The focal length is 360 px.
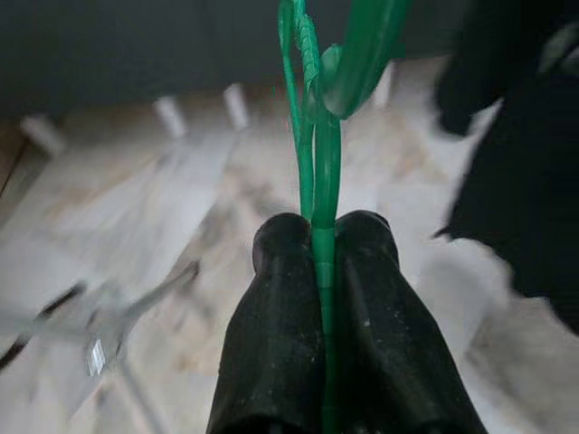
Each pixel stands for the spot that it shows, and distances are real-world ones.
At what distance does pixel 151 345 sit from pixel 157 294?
169 millimetres

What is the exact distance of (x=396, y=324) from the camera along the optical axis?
6.0 cm

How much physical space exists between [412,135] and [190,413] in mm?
833

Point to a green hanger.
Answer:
(312, 136)

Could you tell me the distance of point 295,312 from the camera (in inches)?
2.40

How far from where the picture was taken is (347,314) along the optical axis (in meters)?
0.068

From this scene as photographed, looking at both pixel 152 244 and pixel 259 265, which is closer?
pixel 259 265

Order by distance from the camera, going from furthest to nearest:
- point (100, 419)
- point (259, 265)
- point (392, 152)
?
point (392, 152) > point (100, 419) > point (259, 265)

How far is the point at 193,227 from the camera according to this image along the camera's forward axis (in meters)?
0.922

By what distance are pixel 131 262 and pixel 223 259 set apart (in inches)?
9.47

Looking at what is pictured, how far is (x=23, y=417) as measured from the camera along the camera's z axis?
79.0cm

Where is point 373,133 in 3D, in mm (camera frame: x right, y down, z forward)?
(228, -232, 975)

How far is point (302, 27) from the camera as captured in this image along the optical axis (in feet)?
0.378

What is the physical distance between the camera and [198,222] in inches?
36.52

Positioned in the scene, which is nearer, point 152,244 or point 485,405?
point 485,405

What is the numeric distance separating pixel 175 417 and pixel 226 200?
0.506m

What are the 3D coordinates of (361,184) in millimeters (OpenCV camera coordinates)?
(180, -85, 896)

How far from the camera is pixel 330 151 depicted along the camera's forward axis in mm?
84
